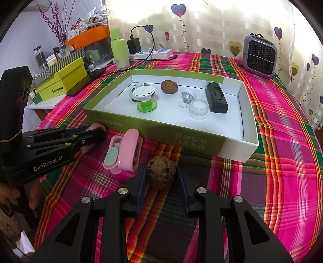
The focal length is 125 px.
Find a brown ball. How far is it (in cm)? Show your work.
Position in the image: (161, 172)
Edge pixels: (160, 155), (163, 189)
Size in pixels = √((163 − 160)² + (189 − 155)²) = 34 px
Real size ≈ 3.1 cm
Distance = focal length × real size ÷ size in pixels = 125 × 3.1 ÷ 34 = 11.4 cm
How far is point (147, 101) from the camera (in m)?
0.19
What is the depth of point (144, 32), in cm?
45.1
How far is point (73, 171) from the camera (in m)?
0.14
